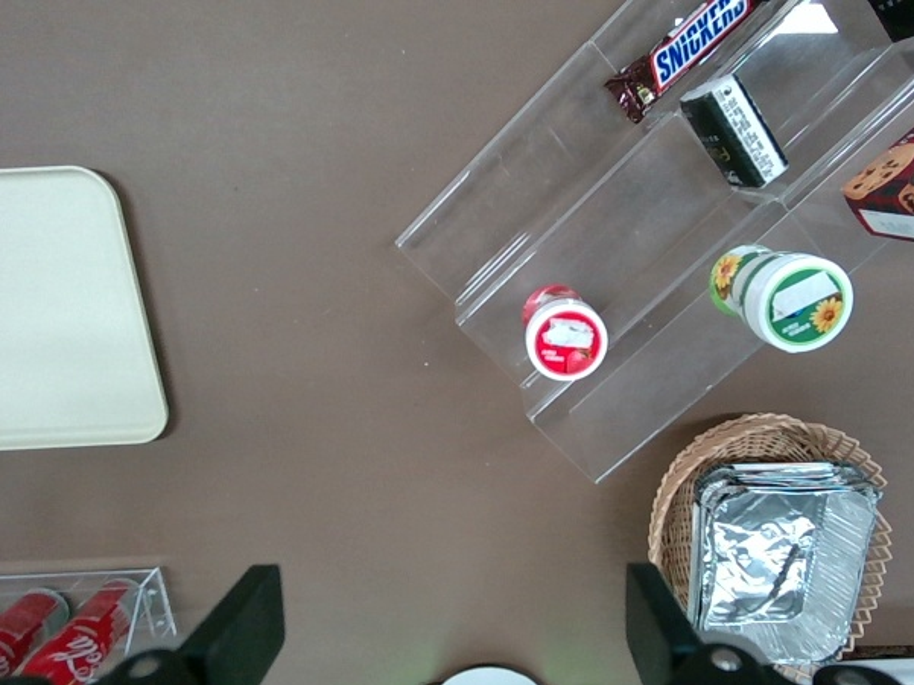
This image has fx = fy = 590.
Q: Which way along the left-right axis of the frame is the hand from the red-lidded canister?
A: Left.
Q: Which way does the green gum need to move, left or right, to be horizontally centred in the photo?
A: Left.
